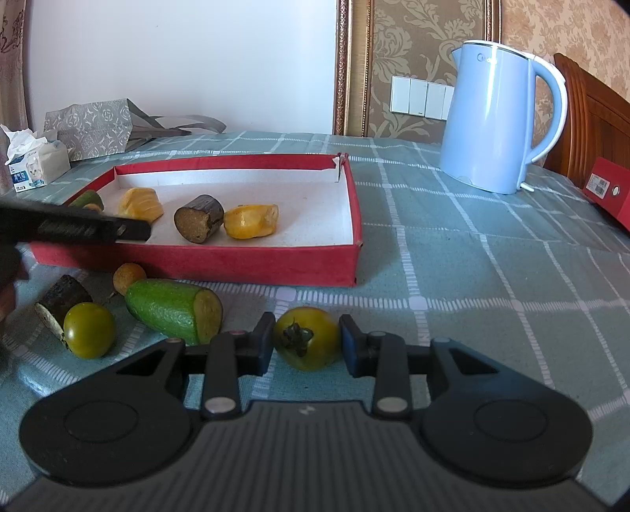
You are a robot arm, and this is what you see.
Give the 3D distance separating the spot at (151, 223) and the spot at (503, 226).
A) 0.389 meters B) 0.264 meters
A
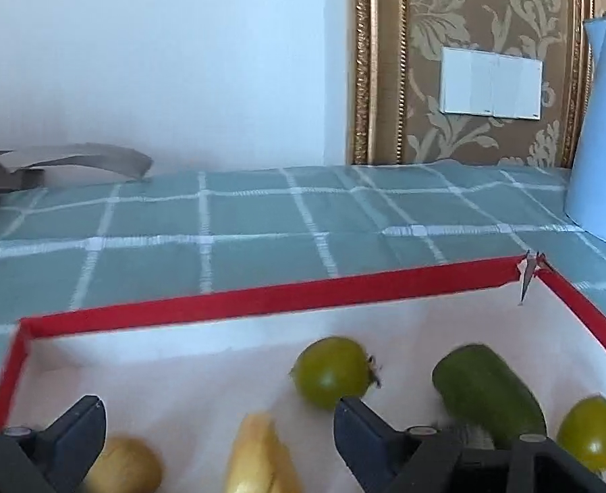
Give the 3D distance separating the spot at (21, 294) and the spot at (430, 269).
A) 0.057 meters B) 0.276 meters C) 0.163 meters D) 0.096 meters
B
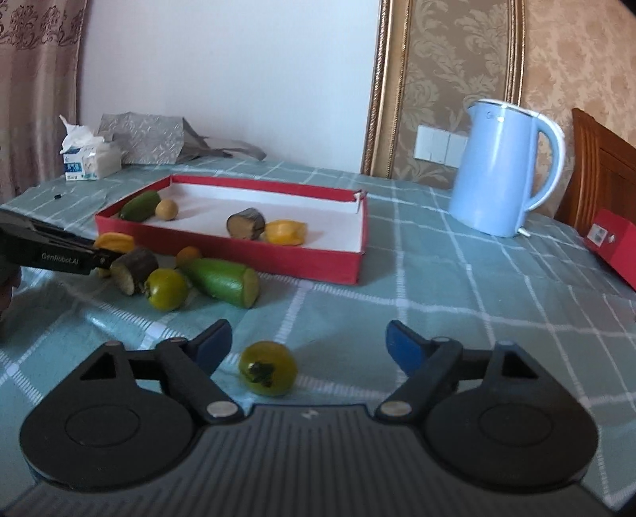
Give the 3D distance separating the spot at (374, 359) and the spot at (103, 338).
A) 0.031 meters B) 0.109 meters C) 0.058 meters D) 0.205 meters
D
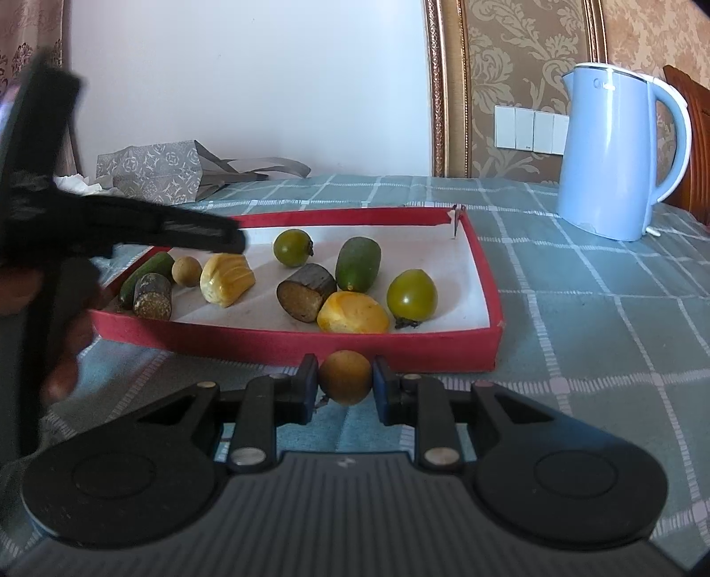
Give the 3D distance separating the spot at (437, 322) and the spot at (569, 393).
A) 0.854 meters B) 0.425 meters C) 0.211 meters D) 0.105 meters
D
